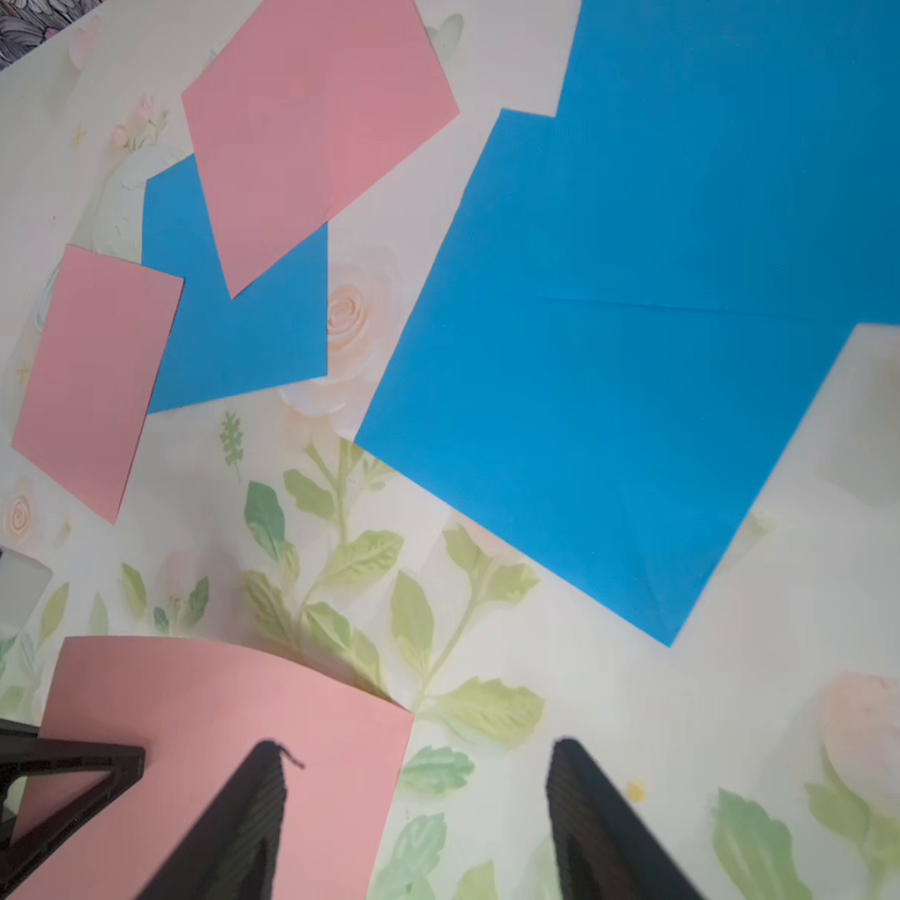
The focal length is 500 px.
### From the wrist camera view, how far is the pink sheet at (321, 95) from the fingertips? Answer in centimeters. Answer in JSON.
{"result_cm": 38}

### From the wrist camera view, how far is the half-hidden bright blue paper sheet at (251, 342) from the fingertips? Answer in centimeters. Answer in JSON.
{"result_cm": 31}

